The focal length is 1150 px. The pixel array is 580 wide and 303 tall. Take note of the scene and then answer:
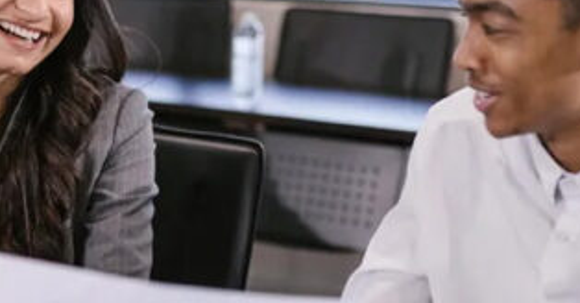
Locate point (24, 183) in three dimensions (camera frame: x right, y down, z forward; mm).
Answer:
(-342, 41, 1466)

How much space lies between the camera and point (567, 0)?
1.04 meters

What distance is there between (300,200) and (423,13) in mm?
729

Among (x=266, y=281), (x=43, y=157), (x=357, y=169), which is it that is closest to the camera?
(x=43, y=157)

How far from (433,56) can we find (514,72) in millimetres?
2292

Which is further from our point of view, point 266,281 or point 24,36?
point 266,281

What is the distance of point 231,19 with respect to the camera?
3.71 m

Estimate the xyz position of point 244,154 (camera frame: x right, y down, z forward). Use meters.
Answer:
(-0.06, 0.00, 1.50)

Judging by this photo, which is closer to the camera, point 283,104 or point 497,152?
point 497,152

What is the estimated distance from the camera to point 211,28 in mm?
3704

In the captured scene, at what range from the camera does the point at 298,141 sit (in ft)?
10.2

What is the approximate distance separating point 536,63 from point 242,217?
0.56 meters

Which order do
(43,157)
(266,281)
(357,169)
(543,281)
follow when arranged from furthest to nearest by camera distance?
(266,281) > (357,169) > (43,157) > (543,281)

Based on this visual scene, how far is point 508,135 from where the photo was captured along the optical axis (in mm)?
1083

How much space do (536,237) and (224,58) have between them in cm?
258

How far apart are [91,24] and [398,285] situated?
590mm

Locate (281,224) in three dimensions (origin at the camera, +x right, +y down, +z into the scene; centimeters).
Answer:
(-2, 21, 325)

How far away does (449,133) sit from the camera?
1259mm

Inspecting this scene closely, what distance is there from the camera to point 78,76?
1.58 meters

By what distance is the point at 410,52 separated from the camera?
11.0 feet

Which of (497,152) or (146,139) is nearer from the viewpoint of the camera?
(497,152)

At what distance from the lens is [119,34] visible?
1627 millimetres

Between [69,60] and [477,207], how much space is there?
2.12 ft
